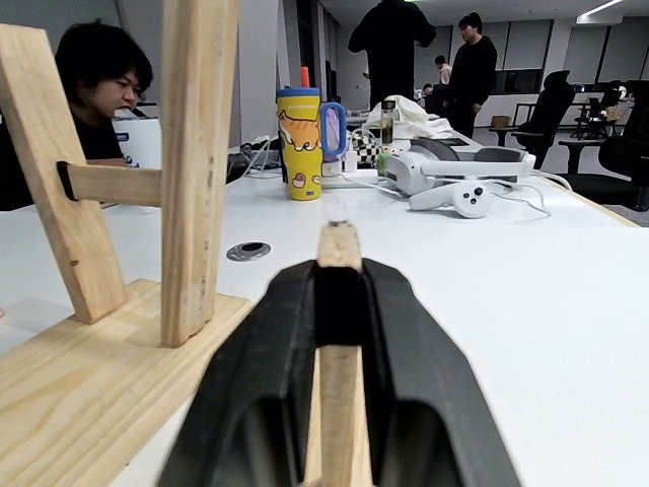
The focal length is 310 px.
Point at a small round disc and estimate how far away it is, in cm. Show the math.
Pixel: (247, 252)
Edges: (226, 254), (270, 249)
Size in the image = sqrt((270 - 226)^2 + (254 - 249)^2) = 44 px
Physical size ≈ 5.2 cm
Depth = focal length * physical size / size in the image = 310 * 5.2 / 44 = 36.6 cm
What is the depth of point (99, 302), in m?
0.243
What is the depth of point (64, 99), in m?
0.223
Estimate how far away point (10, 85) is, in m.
0.194
